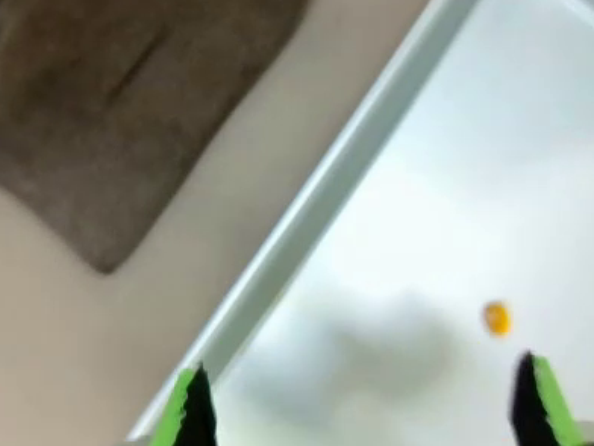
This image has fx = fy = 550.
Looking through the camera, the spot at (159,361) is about 23.6 cm away.
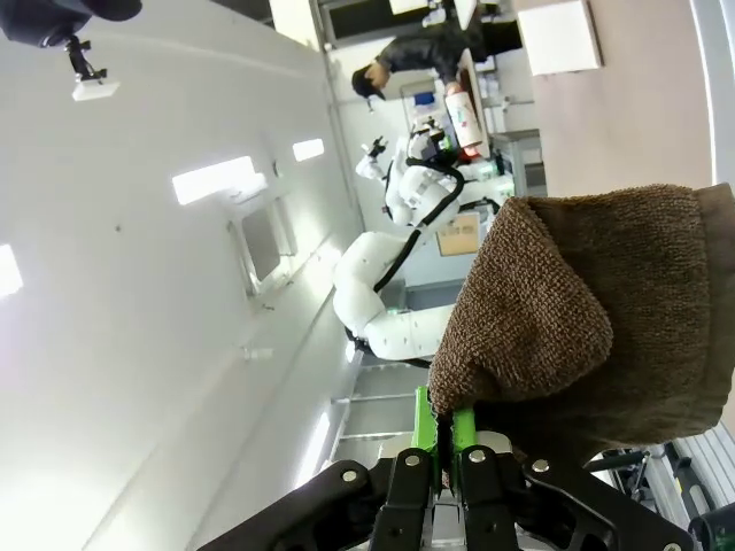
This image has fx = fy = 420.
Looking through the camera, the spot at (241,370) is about 267.2 cm away.
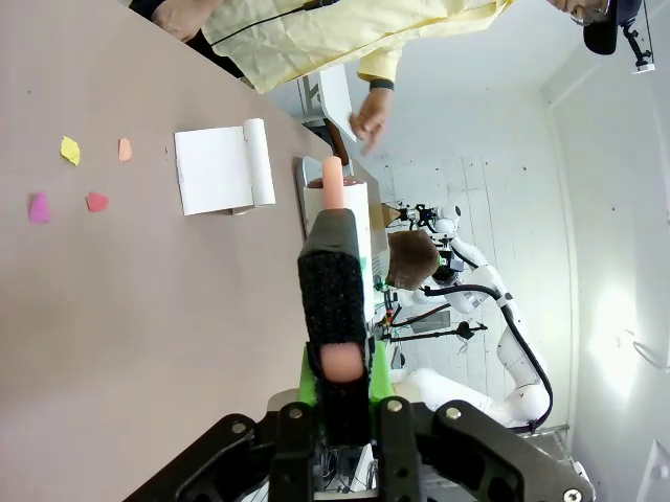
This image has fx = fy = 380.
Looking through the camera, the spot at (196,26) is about 53.1 cm away.
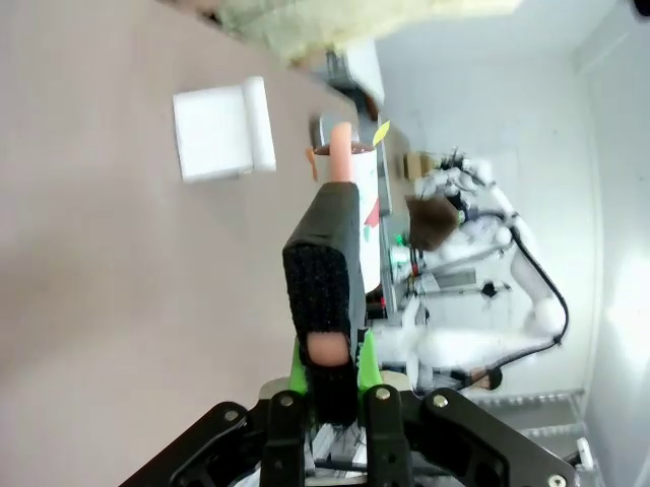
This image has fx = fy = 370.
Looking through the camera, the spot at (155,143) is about 36.0 cm away.
